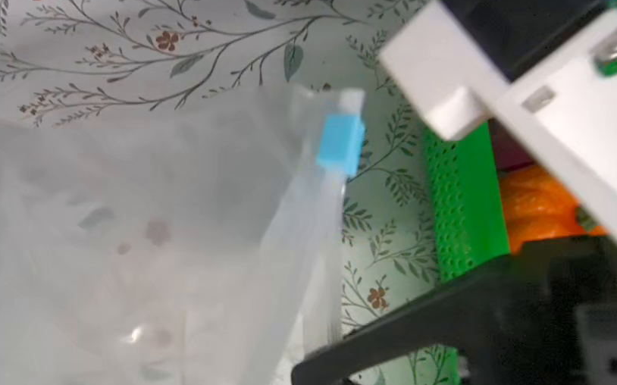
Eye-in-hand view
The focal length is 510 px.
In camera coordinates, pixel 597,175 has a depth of 14.6 centimetres.
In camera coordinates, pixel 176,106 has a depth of 33.6 centimetres.
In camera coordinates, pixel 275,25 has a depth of 38.6 centimetres.
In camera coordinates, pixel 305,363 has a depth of 18.1 centimetres.
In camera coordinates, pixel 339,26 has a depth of 40.3 centimetres.
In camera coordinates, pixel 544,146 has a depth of 13.7 centimetres.
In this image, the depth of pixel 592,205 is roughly 13.1 centimetres.
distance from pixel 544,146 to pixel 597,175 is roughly 1.9 centimetres
